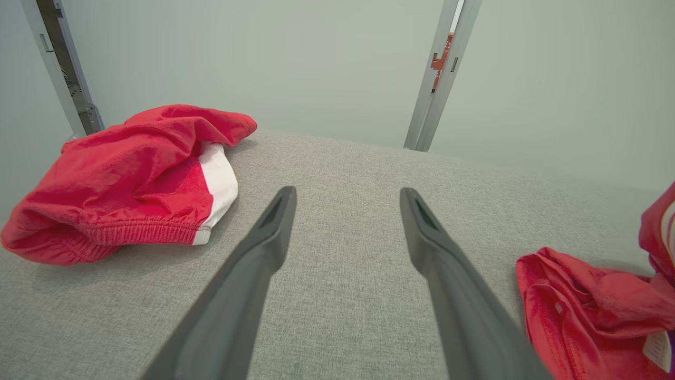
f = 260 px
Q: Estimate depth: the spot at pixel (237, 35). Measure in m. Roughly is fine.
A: about 0.63 meters
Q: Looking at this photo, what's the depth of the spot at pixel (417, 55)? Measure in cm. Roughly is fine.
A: about 63 centimeters
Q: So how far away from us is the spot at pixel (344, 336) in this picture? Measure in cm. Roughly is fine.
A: about 18 centimeters
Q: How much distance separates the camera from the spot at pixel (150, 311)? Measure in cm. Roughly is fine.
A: about 18 centimeters
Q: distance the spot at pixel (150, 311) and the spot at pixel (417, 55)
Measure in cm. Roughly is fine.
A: about 69 centimeters
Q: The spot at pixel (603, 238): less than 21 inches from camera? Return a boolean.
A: true
